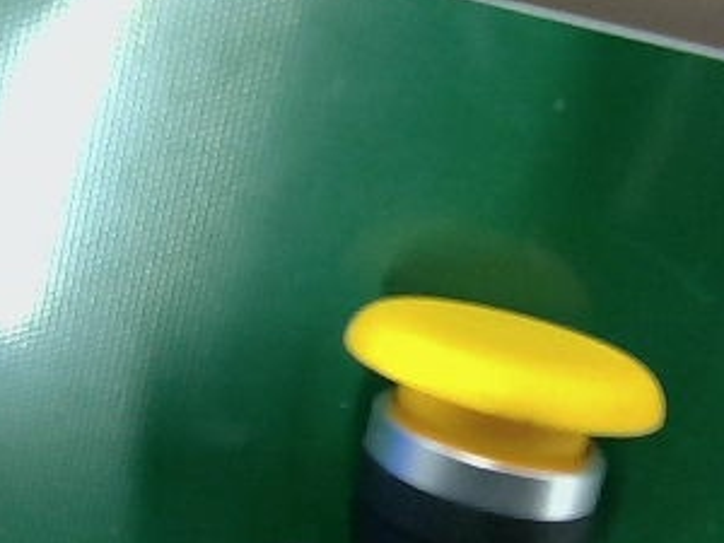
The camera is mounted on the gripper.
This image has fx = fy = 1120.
From the camera, how far is the green belt at <30, 179>? Answer in centimeters. 15.2
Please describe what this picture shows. The picture shows a yellow, mushroom-shaped cap with a silver ring and a dark base in front of a glossy, finely textured green surface that reflects a bright light.
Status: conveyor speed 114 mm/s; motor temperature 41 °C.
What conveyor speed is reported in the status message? 114 mm/s
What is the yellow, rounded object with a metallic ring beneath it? It appears to be a mushroom-shaped push button or a suction cup.
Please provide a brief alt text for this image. A yellow rounded cap on a silver and black base against a shiny green surface.
Depth to the surface at <63, 30>, please. Answer in centimeters. 14.8
